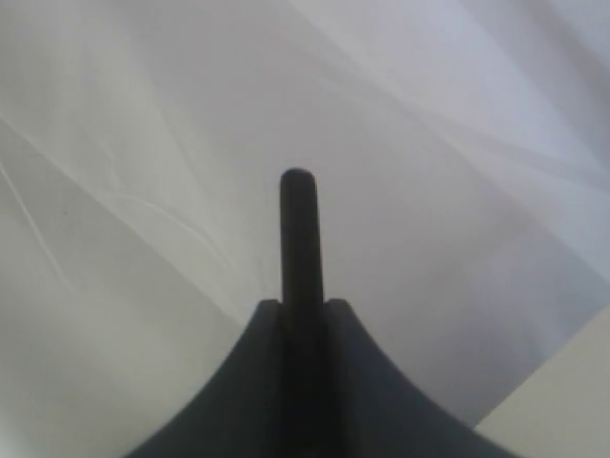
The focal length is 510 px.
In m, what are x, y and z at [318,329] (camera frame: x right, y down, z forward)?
(0.003, 0.021, 0.109)

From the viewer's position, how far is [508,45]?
0.410m

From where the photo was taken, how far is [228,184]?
43.6 cm

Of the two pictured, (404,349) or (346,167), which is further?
(404,349)

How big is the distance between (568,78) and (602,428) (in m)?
0.261

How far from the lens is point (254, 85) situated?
0.420 metres

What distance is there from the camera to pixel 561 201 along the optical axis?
0.434 m

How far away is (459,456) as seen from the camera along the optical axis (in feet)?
0.205

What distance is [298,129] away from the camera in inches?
16.76

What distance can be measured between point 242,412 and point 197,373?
41.7cm

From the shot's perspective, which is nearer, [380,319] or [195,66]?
[195,66]

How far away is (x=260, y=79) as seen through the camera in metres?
0.419

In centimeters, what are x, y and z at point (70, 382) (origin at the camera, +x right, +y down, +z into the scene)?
(-21.4, 13.9, 47.4)

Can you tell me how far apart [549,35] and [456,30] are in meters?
0.072

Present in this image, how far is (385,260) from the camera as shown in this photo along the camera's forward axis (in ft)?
1.471

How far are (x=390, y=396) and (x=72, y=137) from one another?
42.5 centimetres

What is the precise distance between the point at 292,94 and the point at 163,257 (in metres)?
0.181

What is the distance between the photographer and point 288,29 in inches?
16.16

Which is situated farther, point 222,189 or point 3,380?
point 3,380

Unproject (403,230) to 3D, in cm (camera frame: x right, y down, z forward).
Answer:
(8.5, 0.1, 44.3)

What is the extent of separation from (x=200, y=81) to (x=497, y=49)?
9.56 inches
